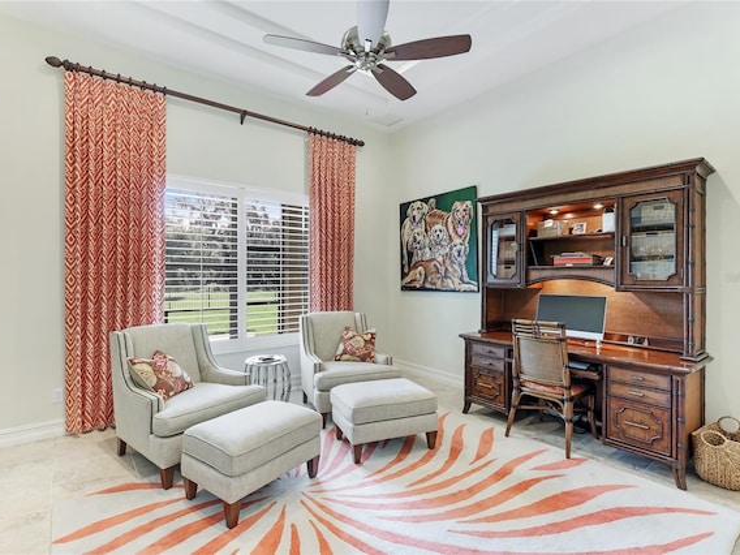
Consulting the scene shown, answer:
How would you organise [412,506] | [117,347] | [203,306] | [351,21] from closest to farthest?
[412,506] < [117,347] < [351,21] < [203,306]

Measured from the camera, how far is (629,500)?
2444mm

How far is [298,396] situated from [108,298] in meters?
2.13

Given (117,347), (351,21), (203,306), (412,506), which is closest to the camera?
(412,506)

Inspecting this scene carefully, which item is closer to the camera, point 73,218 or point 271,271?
point 73,218

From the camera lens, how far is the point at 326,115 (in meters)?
4.96

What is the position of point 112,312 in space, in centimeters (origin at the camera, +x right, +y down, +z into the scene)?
(-228, 30, 337)

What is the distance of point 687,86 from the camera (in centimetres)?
312

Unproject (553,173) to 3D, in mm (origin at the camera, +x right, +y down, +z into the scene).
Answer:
(1794, -1020, 3935)

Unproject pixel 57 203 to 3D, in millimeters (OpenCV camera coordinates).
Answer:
(-2630, -620, 3194)

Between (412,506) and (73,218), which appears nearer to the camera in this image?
(412,506)

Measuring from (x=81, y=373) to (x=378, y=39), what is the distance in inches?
138

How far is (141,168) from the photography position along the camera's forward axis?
3517 mm

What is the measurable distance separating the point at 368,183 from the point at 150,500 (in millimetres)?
4302

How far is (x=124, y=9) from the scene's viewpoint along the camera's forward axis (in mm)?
3004

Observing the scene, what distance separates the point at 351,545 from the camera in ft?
6.47

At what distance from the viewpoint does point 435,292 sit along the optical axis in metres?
5.05

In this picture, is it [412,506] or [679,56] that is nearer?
[412,506]

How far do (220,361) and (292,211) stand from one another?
6.27 ft

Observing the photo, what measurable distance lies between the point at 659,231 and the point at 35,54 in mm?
5092

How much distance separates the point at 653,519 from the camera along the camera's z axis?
227 centimetres

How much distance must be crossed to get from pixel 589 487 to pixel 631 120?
2.93 meters

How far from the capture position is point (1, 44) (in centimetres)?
298
